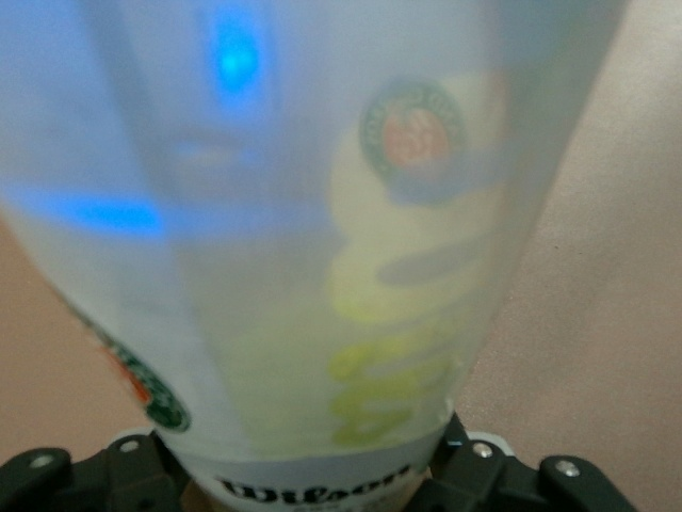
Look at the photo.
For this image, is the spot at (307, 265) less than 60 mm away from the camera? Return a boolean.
False
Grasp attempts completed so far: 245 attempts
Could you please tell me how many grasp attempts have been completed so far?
245 attempts
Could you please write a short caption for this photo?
A translucent Wilson container sits between black gripper fingers against a plain pinkish-beige surface.
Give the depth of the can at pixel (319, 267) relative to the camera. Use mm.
Roughly 93 mm.
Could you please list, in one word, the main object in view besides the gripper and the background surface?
Container
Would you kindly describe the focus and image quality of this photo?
Soft and blurry, with blue glare
